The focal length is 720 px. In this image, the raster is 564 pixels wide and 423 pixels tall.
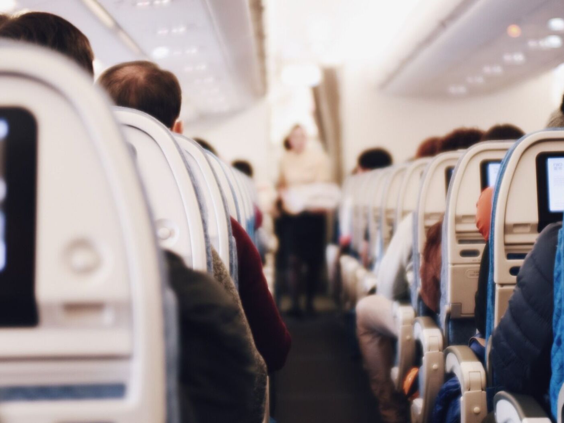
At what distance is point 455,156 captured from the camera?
3.48 meters

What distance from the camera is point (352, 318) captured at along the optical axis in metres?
5.96

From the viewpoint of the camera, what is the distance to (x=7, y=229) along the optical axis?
33.4 inches

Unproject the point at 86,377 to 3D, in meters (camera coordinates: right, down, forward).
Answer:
(-0.23, 0.20, 0.88)

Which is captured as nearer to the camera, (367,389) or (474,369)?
(474,369)

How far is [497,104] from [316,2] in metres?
3.35

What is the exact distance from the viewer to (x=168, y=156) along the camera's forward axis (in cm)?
150

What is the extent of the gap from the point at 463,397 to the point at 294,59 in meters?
11.1

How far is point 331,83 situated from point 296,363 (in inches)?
263

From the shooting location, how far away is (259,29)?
6900 millimetres

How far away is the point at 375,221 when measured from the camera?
596 cm

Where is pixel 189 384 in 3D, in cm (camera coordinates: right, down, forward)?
(-14, 26, 110)

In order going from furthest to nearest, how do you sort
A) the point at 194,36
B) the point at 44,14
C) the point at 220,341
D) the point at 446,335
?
the point at 194,36
the point at 446,335
the point at 44,14
the point at 220,341

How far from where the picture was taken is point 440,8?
20.7 ft

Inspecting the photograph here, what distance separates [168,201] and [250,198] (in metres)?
4.04

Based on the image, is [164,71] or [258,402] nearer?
[258,402]

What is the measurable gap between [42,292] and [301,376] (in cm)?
459

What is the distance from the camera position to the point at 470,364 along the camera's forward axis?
2.42 metres

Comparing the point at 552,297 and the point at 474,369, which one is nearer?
the point at 552,297

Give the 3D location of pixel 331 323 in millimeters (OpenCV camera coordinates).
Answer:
(509, 1151, 7413)

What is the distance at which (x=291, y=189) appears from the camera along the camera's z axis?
26.7 feet

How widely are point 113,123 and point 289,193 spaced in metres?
7.33

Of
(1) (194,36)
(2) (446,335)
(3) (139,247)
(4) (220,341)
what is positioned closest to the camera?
(3) (139,247)
